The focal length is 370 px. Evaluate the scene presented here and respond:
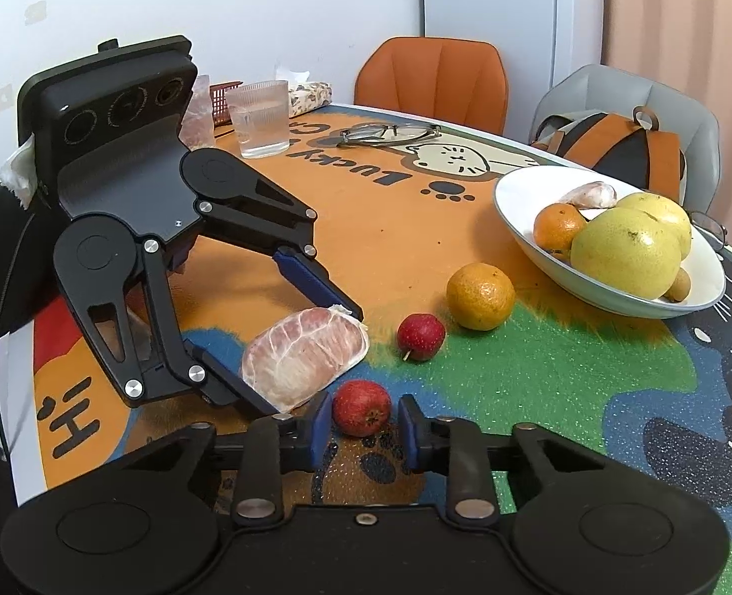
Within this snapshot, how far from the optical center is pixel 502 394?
0.175 m

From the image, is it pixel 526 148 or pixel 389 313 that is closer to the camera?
pixel 389 313

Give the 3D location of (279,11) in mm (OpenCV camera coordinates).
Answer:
(-226, -759, 755)

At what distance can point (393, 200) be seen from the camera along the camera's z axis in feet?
1.115

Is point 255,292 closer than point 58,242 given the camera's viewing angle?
No

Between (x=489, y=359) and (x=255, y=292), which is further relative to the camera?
(x=255, y=292)

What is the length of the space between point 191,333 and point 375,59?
1121 millimetres

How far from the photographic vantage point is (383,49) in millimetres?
1008

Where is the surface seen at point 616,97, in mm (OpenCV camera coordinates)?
(575, -468, 623)

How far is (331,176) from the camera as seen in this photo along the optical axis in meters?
0.392

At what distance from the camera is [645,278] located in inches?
6.94

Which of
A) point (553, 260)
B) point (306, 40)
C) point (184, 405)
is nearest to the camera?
point (184, 405)

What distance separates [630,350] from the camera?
18.9 cm

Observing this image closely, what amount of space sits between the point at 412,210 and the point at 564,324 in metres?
0.170

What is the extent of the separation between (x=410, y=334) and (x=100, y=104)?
0.592 feet

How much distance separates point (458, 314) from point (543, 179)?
7.61 inches

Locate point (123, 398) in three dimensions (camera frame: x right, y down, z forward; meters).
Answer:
(-0.095, 0.039, 0.120)

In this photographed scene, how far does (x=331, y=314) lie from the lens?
189mm

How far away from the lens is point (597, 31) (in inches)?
34.35

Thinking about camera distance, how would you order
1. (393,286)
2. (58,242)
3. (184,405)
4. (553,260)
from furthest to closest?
1. (393,286)
2. (553,260)
3. (184,405)
4. (58,242)

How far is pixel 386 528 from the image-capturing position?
1.99 inches

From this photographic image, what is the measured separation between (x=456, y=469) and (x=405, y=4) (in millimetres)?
1386

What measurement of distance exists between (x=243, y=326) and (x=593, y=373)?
210 millimetres
